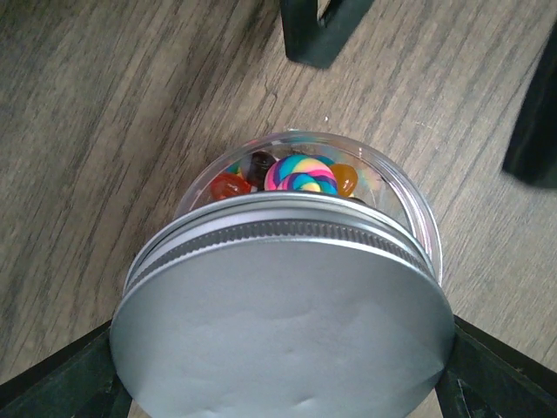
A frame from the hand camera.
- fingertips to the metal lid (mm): 33
